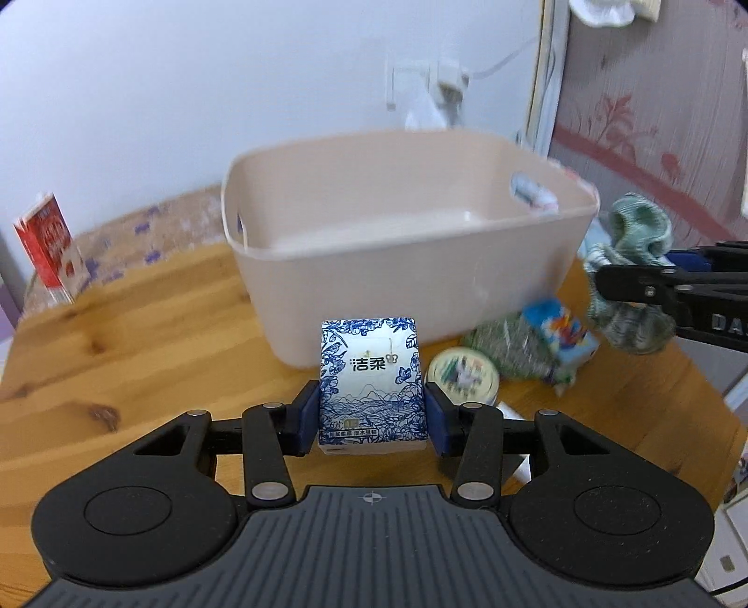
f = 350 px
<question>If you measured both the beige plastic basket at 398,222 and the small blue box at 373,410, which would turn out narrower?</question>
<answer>the small blue box</answer>
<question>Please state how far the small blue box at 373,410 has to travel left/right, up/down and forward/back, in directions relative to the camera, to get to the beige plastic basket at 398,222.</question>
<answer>3.1 cm right, 14.4 cm up, 27.9 cm forward</answer>
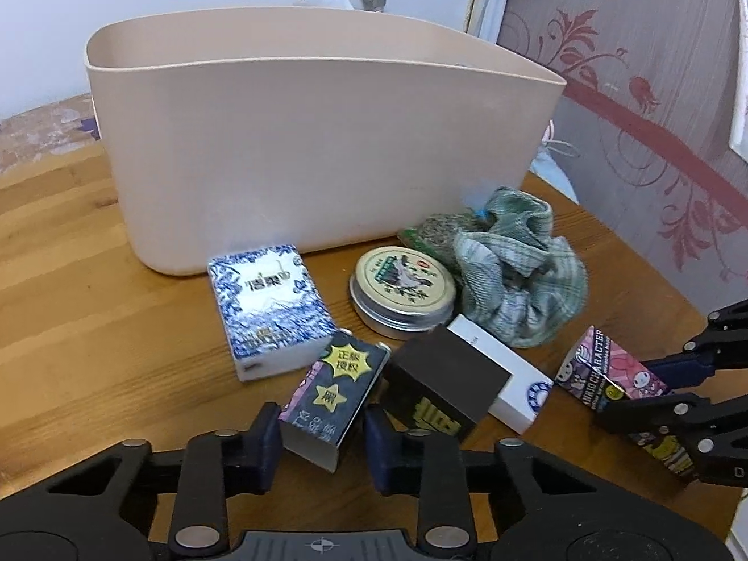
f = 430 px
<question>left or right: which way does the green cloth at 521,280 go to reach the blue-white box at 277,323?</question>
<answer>left</answer>
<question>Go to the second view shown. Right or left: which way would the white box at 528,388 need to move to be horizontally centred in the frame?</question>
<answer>left</answer>
